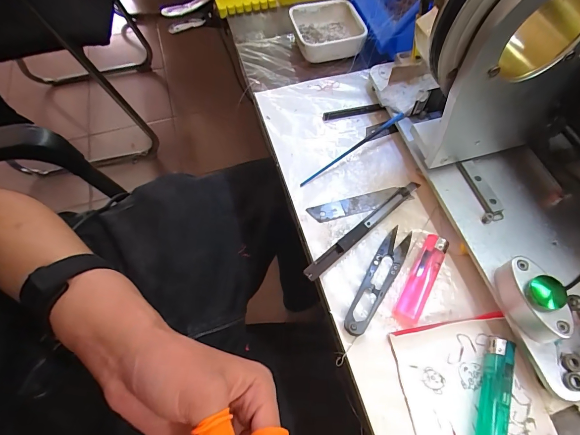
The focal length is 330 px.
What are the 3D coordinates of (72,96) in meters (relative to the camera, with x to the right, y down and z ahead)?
(-0.931, -0.526, 1.517)

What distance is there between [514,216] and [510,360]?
0.118 meters

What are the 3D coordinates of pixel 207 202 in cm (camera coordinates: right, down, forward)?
(-10.5, -2.0, 43.9)

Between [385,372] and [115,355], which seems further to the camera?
[385,372]

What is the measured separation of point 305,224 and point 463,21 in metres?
0.188

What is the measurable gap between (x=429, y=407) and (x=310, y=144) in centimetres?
25.1

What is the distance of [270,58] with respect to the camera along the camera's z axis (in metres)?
0.413

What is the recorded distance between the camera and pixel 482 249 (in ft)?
0.844

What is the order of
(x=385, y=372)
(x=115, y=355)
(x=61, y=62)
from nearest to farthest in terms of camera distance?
(x=115, y=355), (x=385, y=372), (x=61, y=62)

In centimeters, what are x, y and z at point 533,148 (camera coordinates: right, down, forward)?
(22.9, -6.5, 29.1)

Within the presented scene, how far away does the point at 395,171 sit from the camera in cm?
31.9

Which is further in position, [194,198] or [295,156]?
[194,198]

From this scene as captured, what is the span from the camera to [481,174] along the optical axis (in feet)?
0.927

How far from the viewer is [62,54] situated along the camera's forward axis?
1476mm

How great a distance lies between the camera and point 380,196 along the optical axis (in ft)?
1.009

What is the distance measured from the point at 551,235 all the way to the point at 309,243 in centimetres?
20.5

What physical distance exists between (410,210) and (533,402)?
0.171 m

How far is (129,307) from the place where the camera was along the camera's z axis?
23.3 cm

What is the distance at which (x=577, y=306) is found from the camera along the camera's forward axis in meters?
0.224

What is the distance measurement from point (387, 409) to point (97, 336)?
0.200 metres

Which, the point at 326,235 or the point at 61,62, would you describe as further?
the point at 61,62

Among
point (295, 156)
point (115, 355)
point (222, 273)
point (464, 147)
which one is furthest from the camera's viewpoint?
point (222, 273)

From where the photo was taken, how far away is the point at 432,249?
0.270 m
